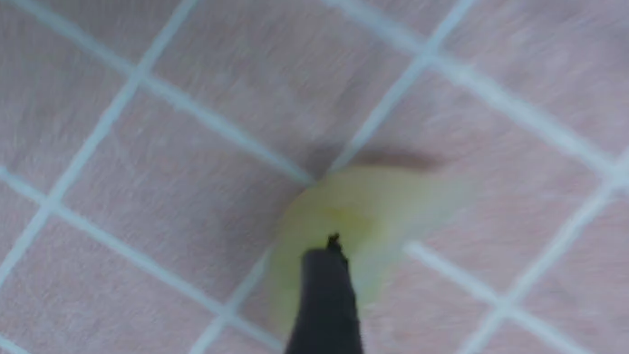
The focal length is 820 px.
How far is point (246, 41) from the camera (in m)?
0.181
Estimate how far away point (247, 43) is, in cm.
18.1
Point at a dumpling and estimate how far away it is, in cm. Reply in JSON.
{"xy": [362, 211], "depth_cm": 18.6}
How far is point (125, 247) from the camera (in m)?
0.195
